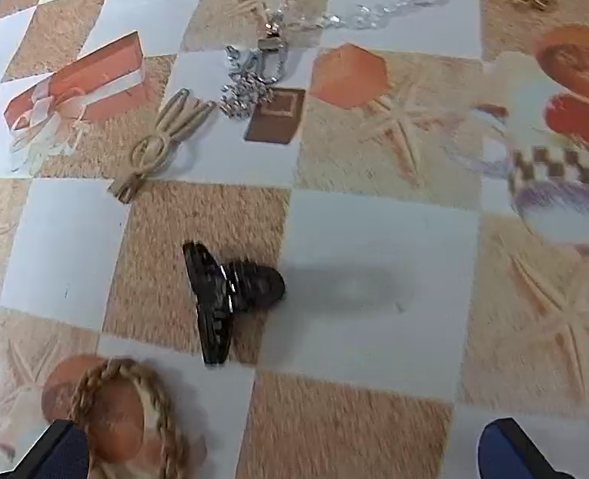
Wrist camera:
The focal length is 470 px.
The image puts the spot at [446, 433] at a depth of 13.2 cm.
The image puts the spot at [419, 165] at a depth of 15.8 cm.
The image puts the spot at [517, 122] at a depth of 15.4 cm.
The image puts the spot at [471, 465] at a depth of 12.7 cm.
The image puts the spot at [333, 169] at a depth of 16.5 cm.
